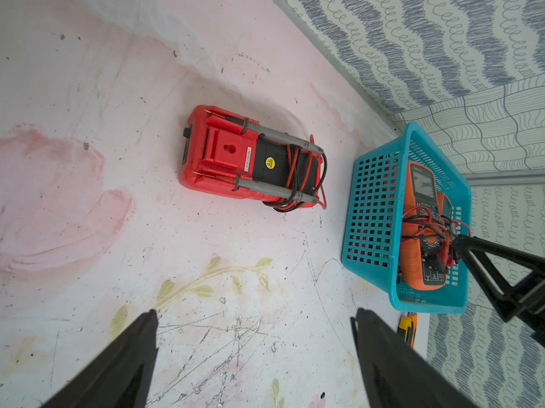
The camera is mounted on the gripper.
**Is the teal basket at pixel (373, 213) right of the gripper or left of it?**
right

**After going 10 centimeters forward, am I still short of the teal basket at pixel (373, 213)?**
Yes.

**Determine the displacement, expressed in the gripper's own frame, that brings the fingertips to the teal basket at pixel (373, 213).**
18.7 centimeters to the right, then 11.4 centimeters down, then 26.3 centimeters forward.

